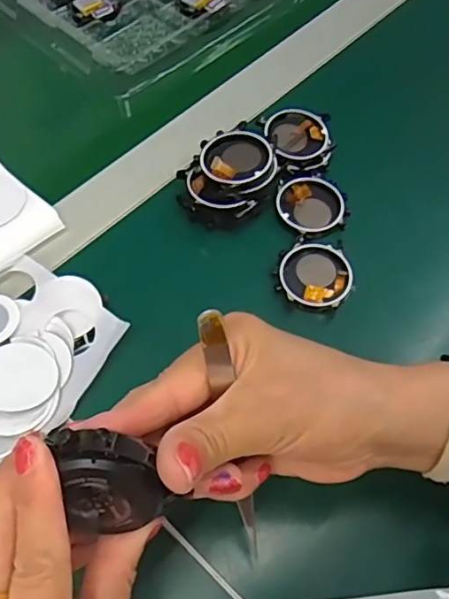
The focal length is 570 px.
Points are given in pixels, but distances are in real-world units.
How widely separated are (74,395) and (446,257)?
532 mm

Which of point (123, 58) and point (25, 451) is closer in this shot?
point (25, 451)

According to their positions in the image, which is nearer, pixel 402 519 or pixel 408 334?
pixel 402 519

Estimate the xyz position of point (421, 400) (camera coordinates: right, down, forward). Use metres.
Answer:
(0.080, 0.041, 0.229)

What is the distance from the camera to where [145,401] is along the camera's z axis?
207mm

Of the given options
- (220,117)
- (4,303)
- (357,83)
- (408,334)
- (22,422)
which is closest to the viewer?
(22,422)

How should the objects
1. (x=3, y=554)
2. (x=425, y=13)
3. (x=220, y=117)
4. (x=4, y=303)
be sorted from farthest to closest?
(x=425, y=13), (x=220, y=117), (x=4, y=303), (x=3, y=554)

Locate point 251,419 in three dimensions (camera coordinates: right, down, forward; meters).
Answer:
(0.010, 0.043, 0.203)

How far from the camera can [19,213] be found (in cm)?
37.2

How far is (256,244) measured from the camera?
369mm

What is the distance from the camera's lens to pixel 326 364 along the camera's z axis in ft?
0.737

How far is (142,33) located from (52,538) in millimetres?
416

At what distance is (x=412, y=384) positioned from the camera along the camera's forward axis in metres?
0.231

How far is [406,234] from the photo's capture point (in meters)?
0.724

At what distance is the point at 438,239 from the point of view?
0.693m

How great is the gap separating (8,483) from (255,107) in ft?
1.058

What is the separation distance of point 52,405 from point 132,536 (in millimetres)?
120

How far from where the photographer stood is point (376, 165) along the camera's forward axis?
70.8cm

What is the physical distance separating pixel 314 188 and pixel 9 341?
0.217 metres

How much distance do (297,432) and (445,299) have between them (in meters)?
0.571

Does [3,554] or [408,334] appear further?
[408,334]

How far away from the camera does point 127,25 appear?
1.566 feet

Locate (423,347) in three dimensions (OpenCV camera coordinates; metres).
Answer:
(0.266, 0.064, 0.756)
